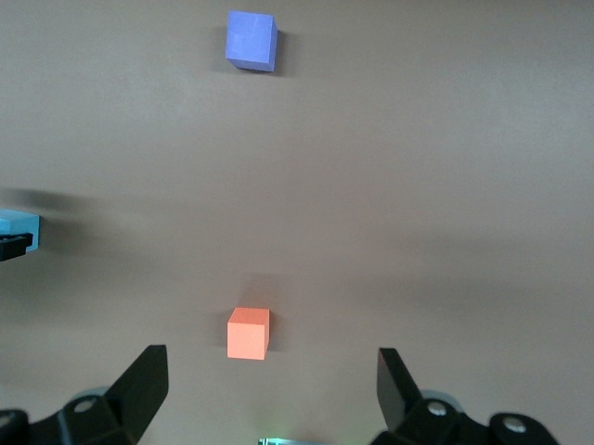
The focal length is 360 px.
(1) Set the gripper width for the orange block seen at column 249, row 332: how wide is it? (Unit: centimetres) Answer in a sentence.
Solution: I'd estimate 6.9 cm.
(2) Measure how far the orange block seen at column 249, row 332 and the blue block seen at column 19, row 227 are from each other. (Unit: centimetres) Tell me briefly.
Solution: approx 40.1 cm
(3) Which is farther away in this picture, the blue block seen at column 19, row 227 or the purple block seen at column 251, row 42? Answer in a sentence.
Solution: I'd go with the blue block.
